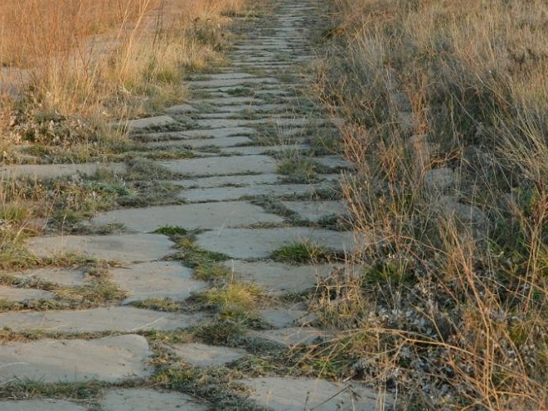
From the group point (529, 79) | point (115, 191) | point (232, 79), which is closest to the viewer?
point (115, 191)

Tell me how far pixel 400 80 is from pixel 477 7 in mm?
4737

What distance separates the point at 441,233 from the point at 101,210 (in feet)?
6.49

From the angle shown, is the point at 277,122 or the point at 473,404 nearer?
the point at 473,404

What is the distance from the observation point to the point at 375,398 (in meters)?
3.46

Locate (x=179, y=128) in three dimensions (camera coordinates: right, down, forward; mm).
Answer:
(-662, -537, 8018)

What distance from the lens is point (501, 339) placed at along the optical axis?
344cm

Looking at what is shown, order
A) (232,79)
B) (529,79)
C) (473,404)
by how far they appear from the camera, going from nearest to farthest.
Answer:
(473,404) → (529,79) → (232,79)

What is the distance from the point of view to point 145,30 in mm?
12589

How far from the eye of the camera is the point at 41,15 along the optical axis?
9.98m

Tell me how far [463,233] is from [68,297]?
159 centimetres

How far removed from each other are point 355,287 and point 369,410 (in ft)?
2.73

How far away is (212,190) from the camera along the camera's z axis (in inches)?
241

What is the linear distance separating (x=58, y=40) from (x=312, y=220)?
4.69m

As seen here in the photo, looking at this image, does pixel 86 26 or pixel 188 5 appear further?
pixel 188 5

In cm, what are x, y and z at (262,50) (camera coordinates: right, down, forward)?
(-14, -178, 1315)

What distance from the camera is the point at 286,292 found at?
4.42 meters

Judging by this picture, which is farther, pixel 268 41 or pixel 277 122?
pixel 268 41

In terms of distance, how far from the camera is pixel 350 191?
5.56 metres

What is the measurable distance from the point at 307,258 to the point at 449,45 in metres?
5.08

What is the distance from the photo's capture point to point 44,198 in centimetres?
578

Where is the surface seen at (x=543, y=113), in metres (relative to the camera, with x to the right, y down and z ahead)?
(1.39, -0.48, 6.00)

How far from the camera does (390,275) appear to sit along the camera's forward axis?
4.47 meters
